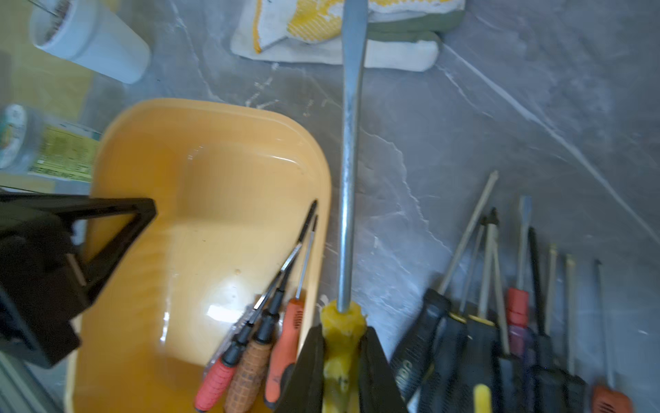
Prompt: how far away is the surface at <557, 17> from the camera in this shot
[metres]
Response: 0.183 metres

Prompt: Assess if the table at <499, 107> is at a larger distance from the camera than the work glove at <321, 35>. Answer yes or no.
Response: No

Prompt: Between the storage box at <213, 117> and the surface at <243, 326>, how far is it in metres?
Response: 0.165 metres

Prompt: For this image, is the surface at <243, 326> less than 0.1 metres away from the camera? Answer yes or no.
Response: No

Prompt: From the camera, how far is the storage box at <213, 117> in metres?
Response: 0.183 metres

